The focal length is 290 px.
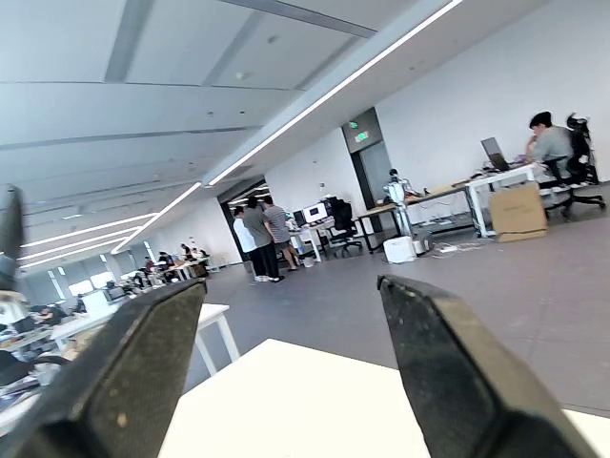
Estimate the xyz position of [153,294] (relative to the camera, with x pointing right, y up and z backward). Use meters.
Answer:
(-0.038, -0.010, -0.076)

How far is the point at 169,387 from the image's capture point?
0.072m

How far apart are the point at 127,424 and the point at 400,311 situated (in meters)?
0.071

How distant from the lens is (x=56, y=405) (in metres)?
0.050

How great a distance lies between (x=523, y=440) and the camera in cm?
5.2

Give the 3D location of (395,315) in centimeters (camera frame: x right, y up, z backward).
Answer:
(2.9, -1.8, -8.7)

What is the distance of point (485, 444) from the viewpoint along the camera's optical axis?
0.057m

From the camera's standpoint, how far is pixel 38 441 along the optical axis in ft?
0.152

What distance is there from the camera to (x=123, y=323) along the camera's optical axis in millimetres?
65

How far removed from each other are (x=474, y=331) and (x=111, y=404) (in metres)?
0.075

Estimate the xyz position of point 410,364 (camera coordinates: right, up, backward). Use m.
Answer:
(0.030, -0.030, -0.079)

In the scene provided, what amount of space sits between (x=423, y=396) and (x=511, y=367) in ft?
0.074

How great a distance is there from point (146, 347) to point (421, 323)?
6.5 cm

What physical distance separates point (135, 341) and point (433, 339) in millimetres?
66

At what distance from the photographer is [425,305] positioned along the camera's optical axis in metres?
0.070

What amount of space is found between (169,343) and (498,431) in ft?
0.242

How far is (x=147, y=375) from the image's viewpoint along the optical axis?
0.065 metres

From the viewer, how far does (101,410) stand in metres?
0.053
